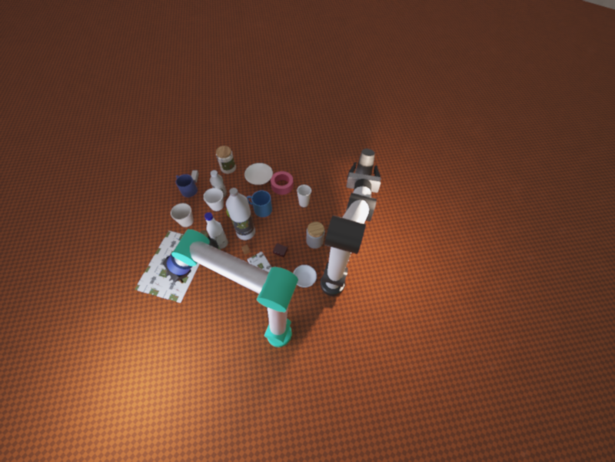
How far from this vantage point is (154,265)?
1.35m

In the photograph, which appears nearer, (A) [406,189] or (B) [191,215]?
(B) [191,215]

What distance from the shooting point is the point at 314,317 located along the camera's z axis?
124.8 cm

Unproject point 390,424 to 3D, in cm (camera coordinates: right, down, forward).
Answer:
(28.8, 67.5, 106.9)

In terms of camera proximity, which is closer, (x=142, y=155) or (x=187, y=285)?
(x=187, y=285)

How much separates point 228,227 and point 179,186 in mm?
308

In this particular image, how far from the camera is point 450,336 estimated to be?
1.22m

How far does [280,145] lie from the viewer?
1723 mm

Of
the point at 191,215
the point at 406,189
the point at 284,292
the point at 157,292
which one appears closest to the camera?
the point at 284,292

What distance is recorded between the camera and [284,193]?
1550 millimetres

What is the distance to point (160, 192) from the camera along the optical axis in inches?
60.86

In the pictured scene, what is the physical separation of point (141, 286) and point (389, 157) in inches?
54.44

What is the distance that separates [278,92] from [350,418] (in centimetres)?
181.1

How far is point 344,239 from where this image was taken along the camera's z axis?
0.74 meters

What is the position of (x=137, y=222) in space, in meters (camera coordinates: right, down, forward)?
(-0.804, -0.038, 1.453)

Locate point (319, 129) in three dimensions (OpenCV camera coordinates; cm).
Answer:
(7.0, -59.2, 179.5)

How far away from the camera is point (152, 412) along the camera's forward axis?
1072 millimetres

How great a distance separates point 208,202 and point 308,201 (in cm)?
47.0

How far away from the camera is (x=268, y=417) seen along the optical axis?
1.07 metres

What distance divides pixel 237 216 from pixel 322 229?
1.179 feet

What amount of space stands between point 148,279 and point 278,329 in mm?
679

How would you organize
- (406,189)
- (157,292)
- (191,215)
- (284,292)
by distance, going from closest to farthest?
1. (284,292)
2. (157,292)
3. (191,215)
4. (406,189)

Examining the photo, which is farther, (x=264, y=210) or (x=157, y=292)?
(x=264, y=210)
